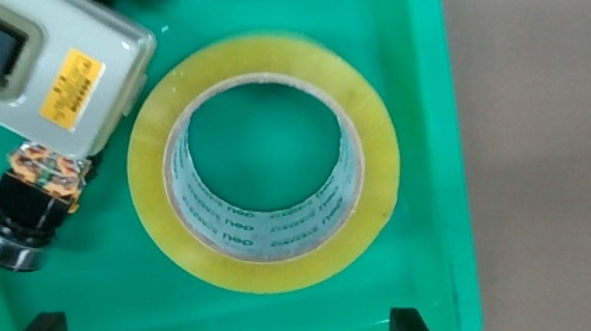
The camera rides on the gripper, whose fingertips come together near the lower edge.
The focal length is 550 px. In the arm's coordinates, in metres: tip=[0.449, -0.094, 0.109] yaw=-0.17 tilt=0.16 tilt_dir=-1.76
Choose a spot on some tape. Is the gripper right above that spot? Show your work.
Tape: pixel (243, 250)
Spot straight below the gripper: (245, 180)
Error right in the image ≈ 0.000 m
Error up in the image ≈ -0.018 m
Image right, in the arm's axes = (cos(yaw), sin(yaw)) = (cos(-0.17), sin(-0.17)) = (0.986, -0.169)
Image up, in the arm's axes = (-sin(yaw), cos(yaw)) = (0.169, 0.986)
Move = error right × image right + error up × image up = 0.000 × (0.986, -0.169) + (-0.018) × (0.169, 0.986) = (-0.003, -0.018) m
New position = tip + move = (0.449, -0.094) + (-0.003, -0.018) = (0.446, -0.112) m
Distance to move = √((-0.003)² + (-0.018)²) = 0.018 m
Lined up (within 0.02 m)? 0.018 < 0.02, so yes
